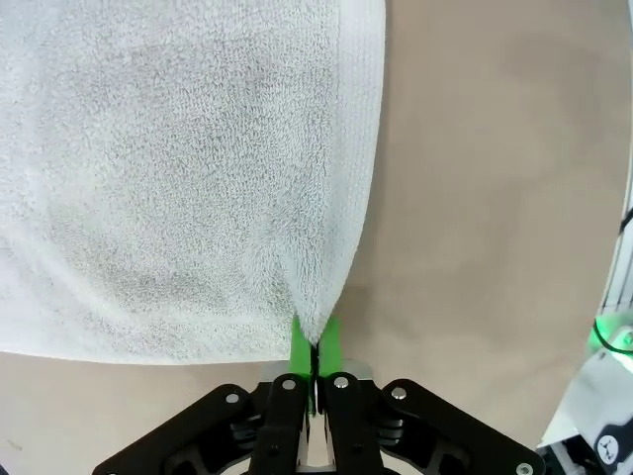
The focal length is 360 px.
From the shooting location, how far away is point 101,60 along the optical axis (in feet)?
0.393

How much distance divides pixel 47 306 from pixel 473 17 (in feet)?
0.844

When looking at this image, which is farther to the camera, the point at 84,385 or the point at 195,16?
the point at 84,385

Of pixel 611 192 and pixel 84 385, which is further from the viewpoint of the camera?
pixel 84 385

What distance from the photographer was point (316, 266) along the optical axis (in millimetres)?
148

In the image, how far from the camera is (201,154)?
0.449ft

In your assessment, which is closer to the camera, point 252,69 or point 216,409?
point 216,409

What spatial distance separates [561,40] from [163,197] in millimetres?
191

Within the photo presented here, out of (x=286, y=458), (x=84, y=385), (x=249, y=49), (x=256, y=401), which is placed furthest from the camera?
(x=84, y=385)

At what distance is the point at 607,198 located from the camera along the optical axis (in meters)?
0.141

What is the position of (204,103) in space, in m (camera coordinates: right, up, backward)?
(-0.044, 0.055, -0.129)

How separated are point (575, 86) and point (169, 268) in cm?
20.6

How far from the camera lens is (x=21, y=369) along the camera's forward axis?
0.613ft

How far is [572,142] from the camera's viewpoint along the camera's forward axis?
132mm

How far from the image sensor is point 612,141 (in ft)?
0.427

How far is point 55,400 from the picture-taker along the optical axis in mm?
195

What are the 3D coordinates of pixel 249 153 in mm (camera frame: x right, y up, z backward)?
(-26, 35, -137)

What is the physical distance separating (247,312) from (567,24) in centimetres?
20.4

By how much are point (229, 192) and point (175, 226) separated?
2.9 cm

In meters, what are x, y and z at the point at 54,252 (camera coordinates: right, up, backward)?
(-0.135, -0.005, -0.152)

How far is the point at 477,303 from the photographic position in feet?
0.532

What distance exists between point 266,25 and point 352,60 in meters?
0.036

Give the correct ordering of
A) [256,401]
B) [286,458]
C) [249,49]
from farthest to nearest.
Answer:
[249,49]
[256,401]
[286,458]
